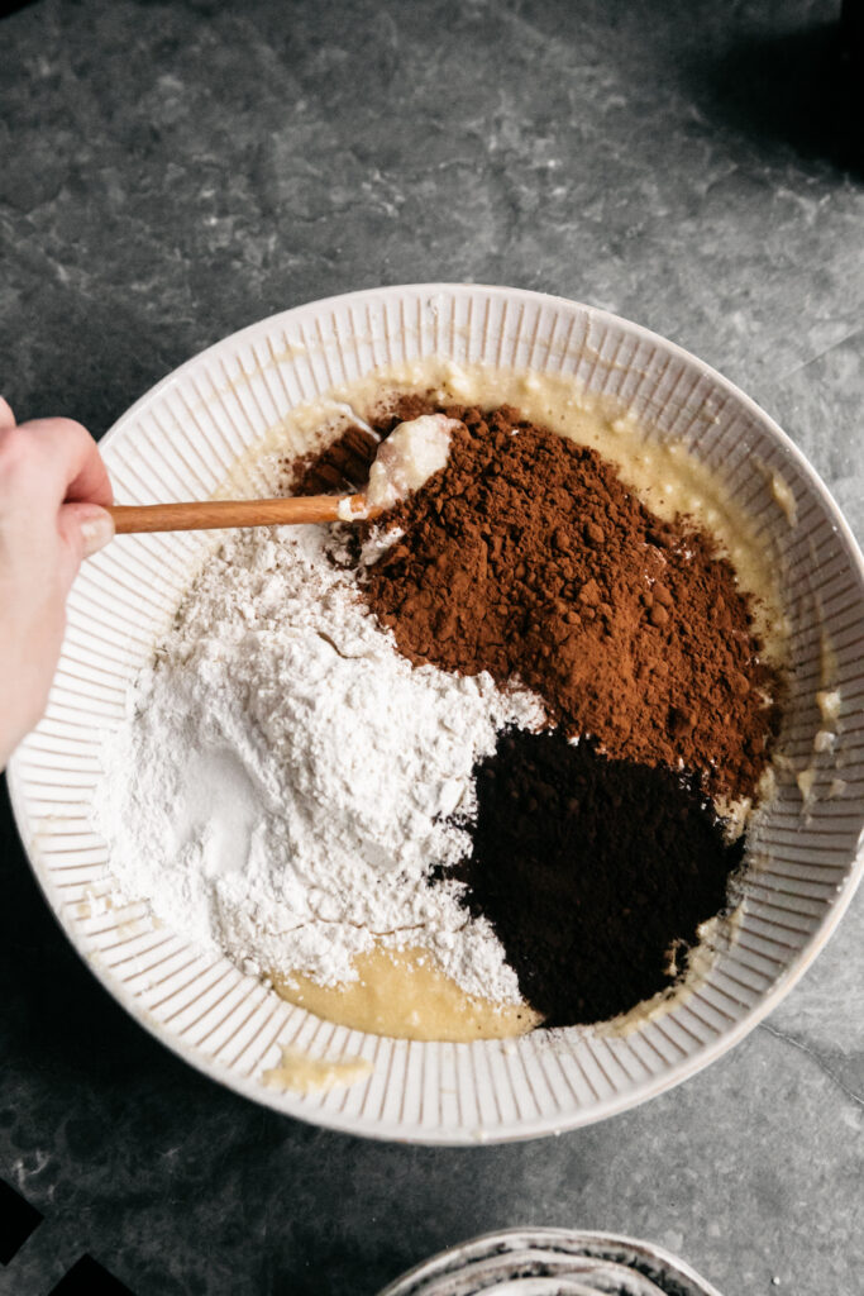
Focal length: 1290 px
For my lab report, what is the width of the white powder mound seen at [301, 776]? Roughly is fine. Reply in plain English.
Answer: It's about 6 in across.
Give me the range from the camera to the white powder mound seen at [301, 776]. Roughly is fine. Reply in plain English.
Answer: Around 16 in.
